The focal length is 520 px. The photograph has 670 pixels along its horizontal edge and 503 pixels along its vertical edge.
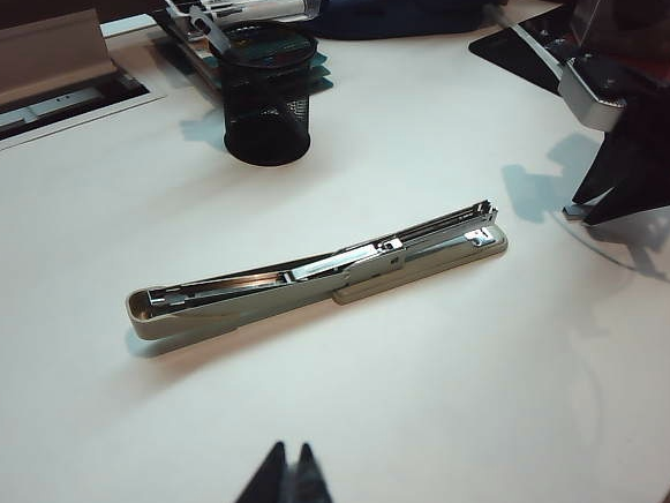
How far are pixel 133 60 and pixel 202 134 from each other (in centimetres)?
17.3

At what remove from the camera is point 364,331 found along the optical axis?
37.0cm

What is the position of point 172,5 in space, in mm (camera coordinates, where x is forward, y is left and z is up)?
(530, 163, 247)

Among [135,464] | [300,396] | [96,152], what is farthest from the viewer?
[96,152]

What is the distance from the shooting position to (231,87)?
1.514 feet

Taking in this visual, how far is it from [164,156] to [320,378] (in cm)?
27.3

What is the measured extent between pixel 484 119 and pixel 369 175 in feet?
0.563

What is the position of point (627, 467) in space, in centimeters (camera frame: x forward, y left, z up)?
(31.4, -17.6, -13.0)

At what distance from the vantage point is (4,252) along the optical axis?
400mm

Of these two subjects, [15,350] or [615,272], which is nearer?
[15,350]

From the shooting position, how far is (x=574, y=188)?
1.640 feet

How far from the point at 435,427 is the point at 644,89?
0.931 feet

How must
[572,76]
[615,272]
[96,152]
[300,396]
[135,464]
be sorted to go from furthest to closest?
[96,152]
[615,272]
[572,76]
[300,396]
[135,464]

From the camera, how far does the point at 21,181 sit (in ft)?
1.495

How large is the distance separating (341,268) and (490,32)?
0.523 m

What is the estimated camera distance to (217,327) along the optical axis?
36.6 centimetres

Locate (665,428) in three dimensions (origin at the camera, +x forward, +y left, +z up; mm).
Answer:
(333, -212, -113)

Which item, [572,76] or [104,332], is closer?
[104,332]

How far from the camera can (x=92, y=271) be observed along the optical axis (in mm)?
393

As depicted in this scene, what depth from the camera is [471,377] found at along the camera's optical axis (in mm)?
350

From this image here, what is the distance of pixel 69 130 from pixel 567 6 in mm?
732

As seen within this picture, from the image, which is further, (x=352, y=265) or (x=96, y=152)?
(x=96, y=152)

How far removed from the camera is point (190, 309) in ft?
1.077
